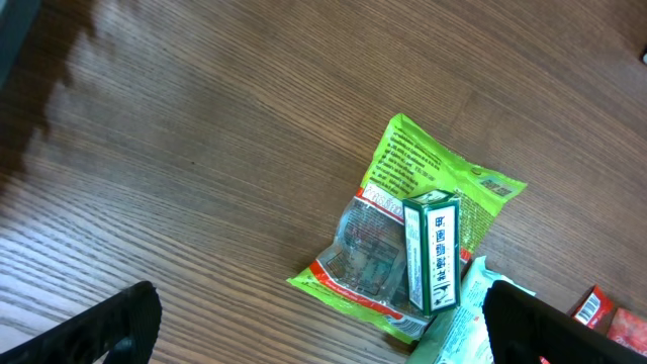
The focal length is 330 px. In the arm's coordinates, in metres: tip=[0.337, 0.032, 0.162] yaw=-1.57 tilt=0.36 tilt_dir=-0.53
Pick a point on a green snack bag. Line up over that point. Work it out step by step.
Green snack bag: at (354, 277)
Going straight down, the gripper lands at: (281, 193)
Offset right in the picture ≈ 0.053 m
Offset up in the picture ≈ -0.062 m
Picture right, in the arm's axes = (cos(yaw), sin(yaw)) = (cos(-1.57), sin(-1.57)) = (0.001, -1.000)
Picture up, in the arm's axes = (-sin(yaw), cos(yaw)) = (1.000, 0.001)
Move = offset right × picture right + offset up × picture up = 0.053 × (0.001, -1.000) + (-0.062) × (1.000, 0.001) = (-0.062, -0.053) m
Target = tip + move = (0.337, 0.032) + (-0.062, -0.053) = (0.275, -0.021) m
Length of the move = √((-0.062)² + (-0.053)²) = 0.082 m
Lined up already (within 0.02 m)? 0.082 ≥ 0.02, so no
